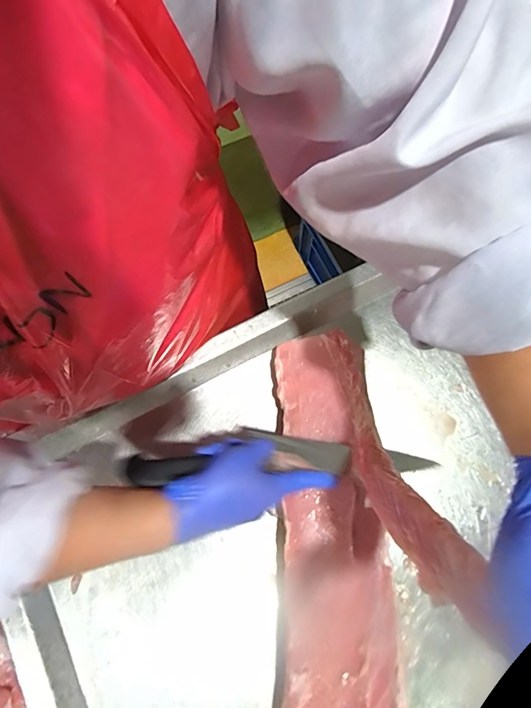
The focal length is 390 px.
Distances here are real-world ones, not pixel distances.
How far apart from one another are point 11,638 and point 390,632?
0.41 meters

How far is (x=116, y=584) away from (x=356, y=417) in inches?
13.81

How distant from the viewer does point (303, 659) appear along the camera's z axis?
0.41 meters

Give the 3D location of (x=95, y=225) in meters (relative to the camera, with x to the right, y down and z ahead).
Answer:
(-0.094, -0.071, 0.219)

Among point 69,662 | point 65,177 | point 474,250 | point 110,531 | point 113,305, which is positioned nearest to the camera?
point 65,177

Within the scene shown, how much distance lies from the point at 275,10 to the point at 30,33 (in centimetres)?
10.5

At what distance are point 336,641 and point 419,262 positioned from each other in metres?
0.39

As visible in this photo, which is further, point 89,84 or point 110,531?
point 110,531

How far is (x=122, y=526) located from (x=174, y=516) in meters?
0.04

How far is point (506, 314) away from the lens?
0.20 meters

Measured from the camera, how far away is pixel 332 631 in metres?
0.41

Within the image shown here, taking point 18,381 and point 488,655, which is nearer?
point 18,381

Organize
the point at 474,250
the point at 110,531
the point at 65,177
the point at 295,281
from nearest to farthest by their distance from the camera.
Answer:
the point at 65,177
the point at 474,250
the point at 110,531
the point at 295,281

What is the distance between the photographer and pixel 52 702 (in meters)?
0.43

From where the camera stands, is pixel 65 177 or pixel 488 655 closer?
pixel 65 177

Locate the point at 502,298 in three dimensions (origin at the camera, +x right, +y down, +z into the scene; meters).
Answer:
(0.123, -0.029, 0.205)

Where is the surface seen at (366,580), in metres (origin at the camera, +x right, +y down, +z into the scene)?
(0.109, 0.245, 0.426)

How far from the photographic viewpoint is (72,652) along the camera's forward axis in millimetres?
450

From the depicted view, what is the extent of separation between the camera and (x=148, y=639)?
46.3cm

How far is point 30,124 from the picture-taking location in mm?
170

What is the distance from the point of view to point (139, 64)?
0.18 meters

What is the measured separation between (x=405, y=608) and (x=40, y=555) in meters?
0.42

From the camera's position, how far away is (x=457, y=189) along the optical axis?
0.22 m
